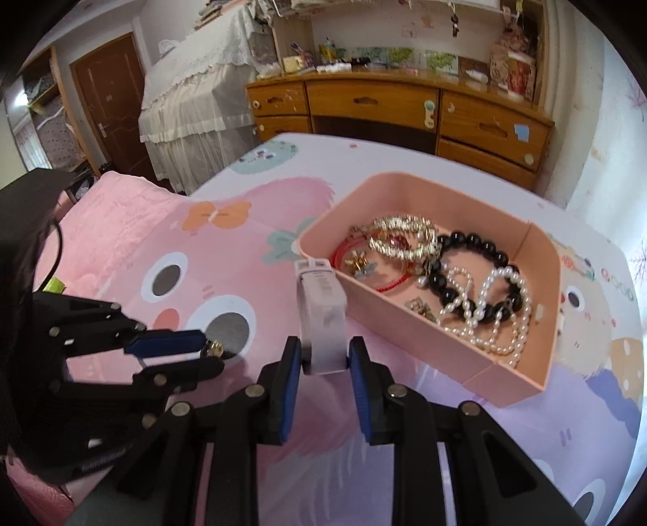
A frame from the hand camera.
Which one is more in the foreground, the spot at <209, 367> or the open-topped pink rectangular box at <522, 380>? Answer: open-topped pink rectangular box at <522, 380>
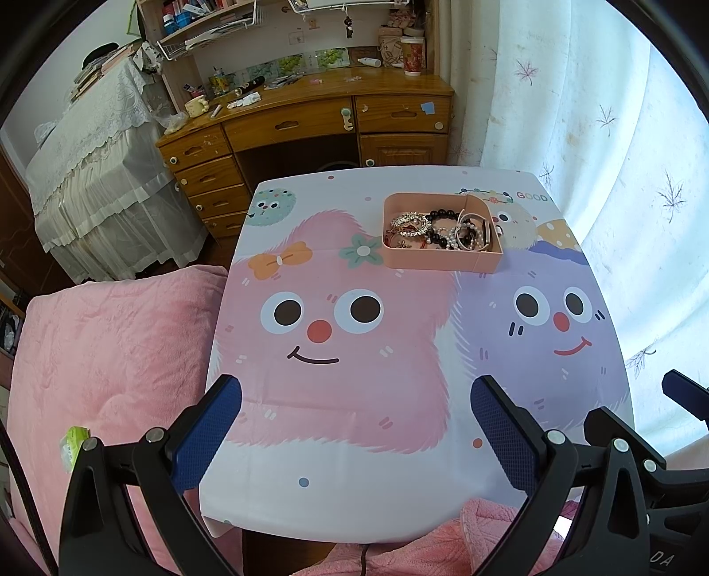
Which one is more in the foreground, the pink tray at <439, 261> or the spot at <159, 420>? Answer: pink tray at <439, 261>
